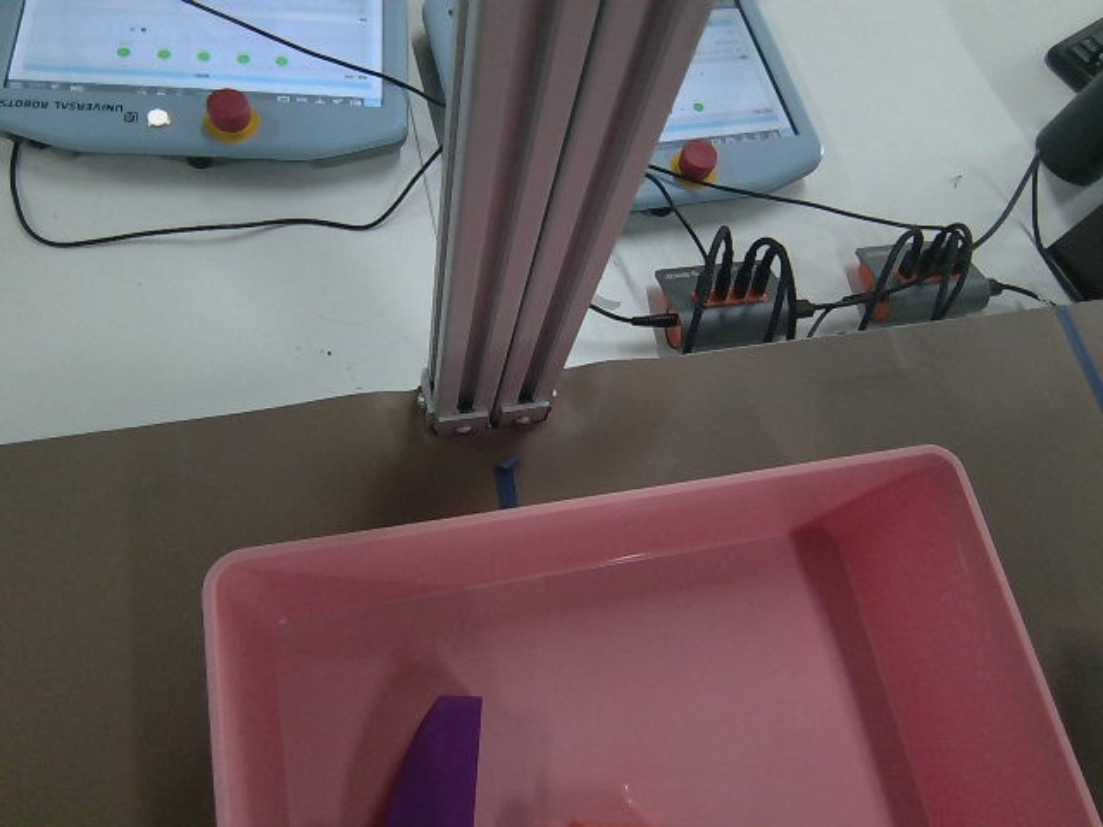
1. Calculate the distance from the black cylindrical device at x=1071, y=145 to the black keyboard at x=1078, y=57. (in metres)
About 0.145 metres
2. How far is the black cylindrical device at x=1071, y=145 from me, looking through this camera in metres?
About 0.743 metres
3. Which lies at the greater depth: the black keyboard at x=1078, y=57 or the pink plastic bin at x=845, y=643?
The black keyboard
